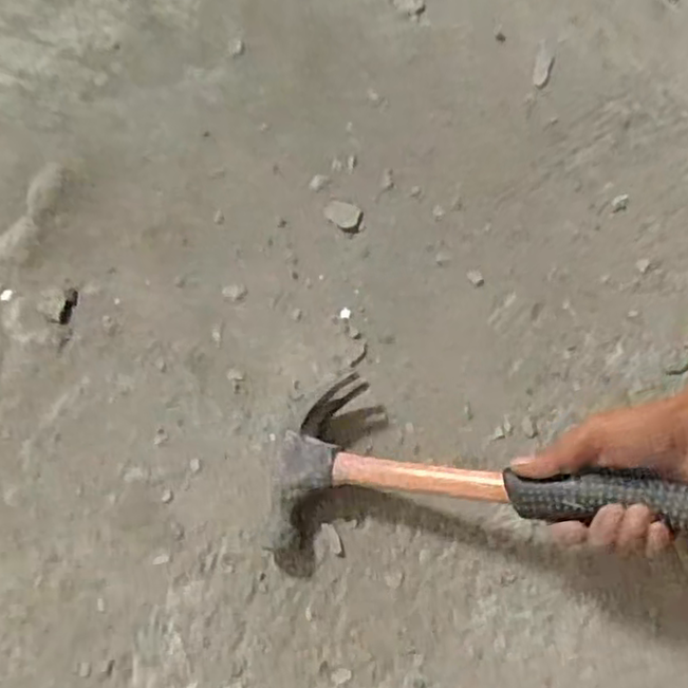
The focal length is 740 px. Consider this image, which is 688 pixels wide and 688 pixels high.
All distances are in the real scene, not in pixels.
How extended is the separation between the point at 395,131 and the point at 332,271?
13.7 cm

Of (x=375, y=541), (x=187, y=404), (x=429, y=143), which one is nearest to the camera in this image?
(x=375, y=541)

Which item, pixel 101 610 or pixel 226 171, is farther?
pixel 226 171

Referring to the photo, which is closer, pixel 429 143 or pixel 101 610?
pixel 101 610

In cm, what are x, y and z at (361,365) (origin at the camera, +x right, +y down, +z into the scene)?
(1.6, 1.9, 57.4)

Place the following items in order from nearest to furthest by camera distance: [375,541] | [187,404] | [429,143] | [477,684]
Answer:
[477,684] → [375,541] → [187,404] → [429,143]

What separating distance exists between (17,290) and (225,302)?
0.532 feet

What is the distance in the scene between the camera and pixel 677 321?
0.541 m

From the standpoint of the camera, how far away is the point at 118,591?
1.746 ft

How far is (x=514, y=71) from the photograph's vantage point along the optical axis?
0.653m

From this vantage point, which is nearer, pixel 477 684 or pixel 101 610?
pixel 477 684

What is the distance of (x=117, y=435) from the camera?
0.579 m

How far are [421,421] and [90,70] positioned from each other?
16.67 inches

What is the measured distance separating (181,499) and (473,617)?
0.227 meters

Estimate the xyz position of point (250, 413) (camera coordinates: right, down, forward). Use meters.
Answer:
(-0.066, 0.055, 0.564)

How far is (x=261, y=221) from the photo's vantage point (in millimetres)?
634

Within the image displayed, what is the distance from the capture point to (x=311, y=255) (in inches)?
23.95

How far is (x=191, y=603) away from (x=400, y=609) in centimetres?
14.6

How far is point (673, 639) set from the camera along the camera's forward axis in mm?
444

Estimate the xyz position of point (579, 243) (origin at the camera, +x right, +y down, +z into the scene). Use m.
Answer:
(0.186, -0.076, 0.580)

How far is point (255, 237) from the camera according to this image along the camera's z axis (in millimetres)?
626

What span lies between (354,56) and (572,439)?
0.402 m

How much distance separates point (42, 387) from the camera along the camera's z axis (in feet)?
1.984
